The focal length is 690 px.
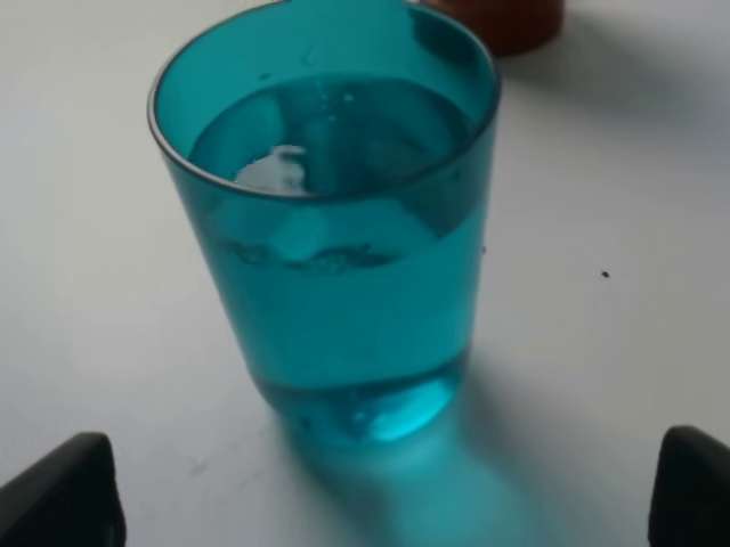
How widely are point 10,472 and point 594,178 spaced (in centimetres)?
21.0

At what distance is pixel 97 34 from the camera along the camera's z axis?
1.117 ft

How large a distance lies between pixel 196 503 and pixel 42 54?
24.7 cm

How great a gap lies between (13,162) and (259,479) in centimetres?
17.4

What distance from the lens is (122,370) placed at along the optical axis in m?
0.210

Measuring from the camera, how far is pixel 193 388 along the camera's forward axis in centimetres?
20.5

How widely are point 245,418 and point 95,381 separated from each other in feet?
0.158

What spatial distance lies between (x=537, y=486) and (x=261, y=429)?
0.077m

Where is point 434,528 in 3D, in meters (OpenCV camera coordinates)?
(0.017, 0.064, 0.176)

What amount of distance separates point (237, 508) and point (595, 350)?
4.45 inches

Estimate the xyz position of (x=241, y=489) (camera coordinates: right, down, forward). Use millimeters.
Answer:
(-33, 57, 185)

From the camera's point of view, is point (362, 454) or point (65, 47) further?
point (65, 47)

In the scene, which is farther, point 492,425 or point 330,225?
point 492,425

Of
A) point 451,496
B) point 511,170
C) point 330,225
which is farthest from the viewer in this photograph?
point 511,170

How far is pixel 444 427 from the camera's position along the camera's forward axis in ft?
0.633

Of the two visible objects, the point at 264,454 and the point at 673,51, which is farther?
the point at 673,51

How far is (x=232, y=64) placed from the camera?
0.157 metres

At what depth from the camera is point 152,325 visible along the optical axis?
0.221 m

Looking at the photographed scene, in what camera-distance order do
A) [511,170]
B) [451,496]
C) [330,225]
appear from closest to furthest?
1. [330,225]
2. [451,496]
3. [511,170]

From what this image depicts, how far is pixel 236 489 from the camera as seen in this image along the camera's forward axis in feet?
0.607

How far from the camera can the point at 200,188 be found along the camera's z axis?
0.121 metres

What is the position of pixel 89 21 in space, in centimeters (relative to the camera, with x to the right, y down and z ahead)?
(-13.9, -12.7, 35.0)

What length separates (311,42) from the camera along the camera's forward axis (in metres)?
0.163
